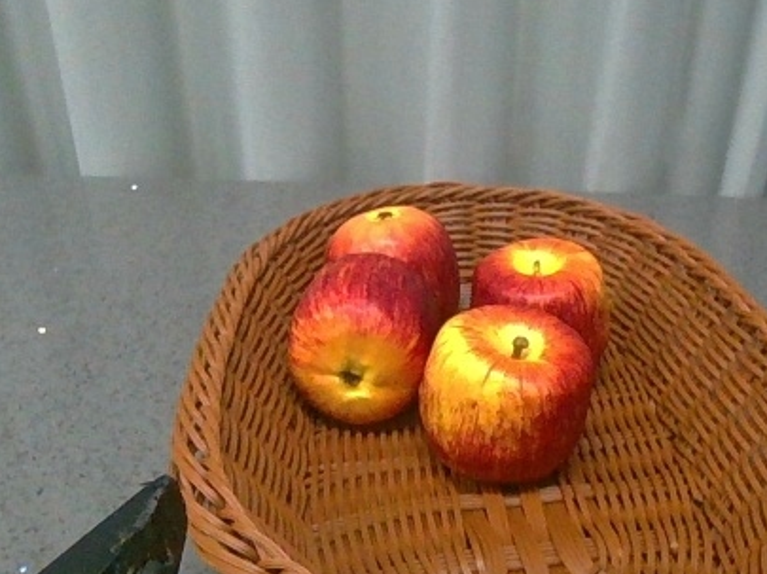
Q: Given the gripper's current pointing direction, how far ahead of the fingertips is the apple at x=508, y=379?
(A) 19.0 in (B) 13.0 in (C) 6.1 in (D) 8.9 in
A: (C)
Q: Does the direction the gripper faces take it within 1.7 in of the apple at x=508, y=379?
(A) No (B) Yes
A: (A)
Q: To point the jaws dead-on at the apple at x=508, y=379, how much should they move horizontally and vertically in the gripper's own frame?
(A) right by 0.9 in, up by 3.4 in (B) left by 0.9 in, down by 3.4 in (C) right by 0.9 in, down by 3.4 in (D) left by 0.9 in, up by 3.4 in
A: (C)
